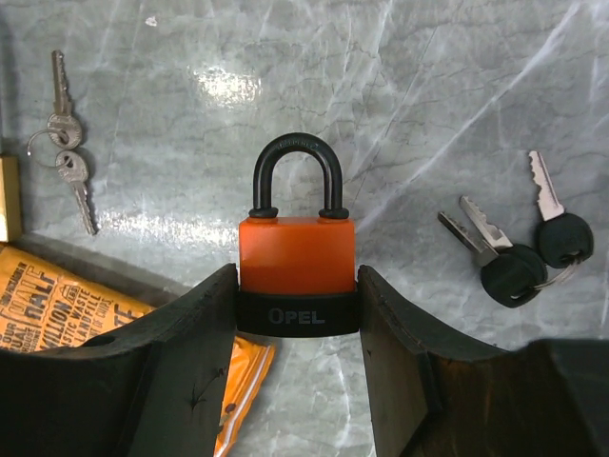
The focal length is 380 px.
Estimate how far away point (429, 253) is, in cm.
17.8
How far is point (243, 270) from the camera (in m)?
0.13
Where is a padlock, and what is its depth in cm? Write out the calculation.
Location: (297, 261)
Edge pixels: (297, 132), (297, 335)
Size in pixels = 335 - 132 = 203 px
True size ≈ 7.0 cm
Depth = focal length × true size / size in pixels = 380 × 7.0 / 203 = 13.1 cm
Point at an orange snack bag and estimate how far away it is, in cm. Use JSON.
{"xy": [51, 308], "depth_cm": 18.7}
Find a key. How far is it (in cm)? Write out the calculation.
Location: (72, 170)
Edge pixels: (66, 150), (94, 233)
Size in pixels = √((94 - 66)² + (233 - 150)²) = 88 px
True size ≈ 4.4 cm
Depth = focal length × true size / size in pixels = 380 × 4.4 / 88 = 19.0 cm
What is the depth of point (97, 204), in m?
0.19
